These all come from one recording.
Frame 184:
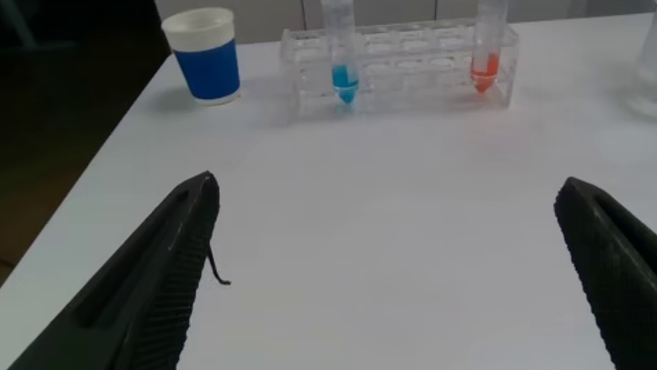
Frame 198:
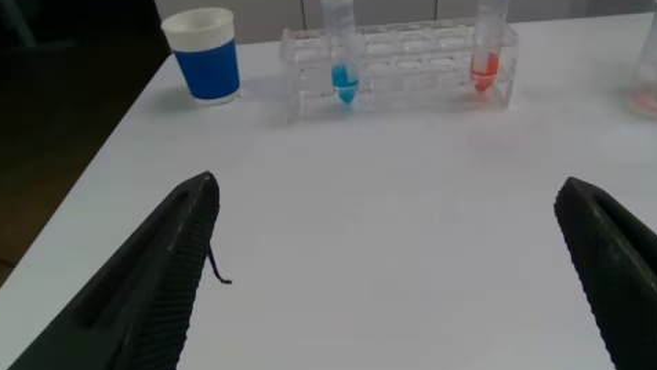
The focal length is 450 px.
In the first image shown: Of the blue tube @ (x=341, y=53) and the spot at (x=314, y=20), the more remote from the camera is the spot at (x=314, y=20).
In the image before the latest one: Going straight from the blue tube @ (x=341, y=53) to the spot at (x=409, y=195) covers 176 millimetres.
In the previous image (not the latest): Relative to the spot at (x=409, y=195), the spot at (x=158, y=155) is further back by 87 millimetres.
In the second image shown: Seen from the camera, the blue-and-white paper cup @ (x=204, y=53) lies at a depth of 493 millimetres.
